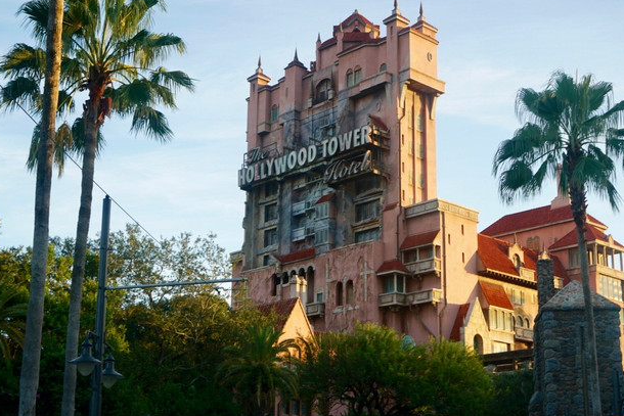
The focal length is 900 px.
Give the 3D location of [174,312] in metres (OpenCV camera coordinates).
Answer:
(-7.41, 5.62, 48.52)

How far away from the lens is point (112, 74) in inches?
975

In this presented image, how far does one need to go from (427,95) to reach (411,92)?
6.98 ft

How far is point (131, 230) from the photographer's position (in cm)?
5512

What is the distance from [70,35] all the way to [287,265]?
56519 mm

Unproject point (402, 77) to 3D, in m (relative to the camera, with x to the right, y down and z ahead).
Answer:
(7.68, -11.10, 76.66)

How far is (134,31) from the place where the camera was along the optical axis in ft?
81.7

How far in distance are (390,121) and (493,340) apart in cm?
2026

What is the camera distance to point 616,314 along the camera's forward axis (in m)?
32.1

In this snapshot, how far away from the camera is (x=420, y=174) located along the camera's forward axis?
7806cm

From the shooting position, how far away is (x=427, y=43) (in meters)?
78.5

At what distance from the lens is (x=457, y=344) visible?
5194cm

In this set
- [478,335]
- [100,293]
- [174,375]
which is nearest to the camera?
[100,293]

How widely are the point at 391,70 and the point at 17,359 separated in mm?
45343

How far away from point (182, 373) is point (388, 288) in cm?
2826

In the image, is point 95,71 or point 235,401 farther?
point 235,401

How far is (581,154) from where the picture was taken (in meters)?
29.8

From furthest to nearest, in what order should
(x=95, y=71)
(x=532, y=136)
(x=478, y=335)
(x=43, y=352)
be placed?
(x=478, y=335)
(x=43, y=352)
(x=532, y=136)
(x=95, y=71)

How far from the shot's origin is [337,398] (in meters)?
50.2

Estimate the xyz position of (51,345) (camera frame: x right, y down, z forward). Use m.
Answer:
(-11.53, 6.12, 39.92)

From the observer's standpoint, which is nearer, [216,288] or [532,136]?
[532,136]

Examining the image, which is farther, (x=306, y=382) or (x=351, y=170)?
(x=351, y=170)

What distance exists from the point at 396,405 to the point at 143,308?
1495cm
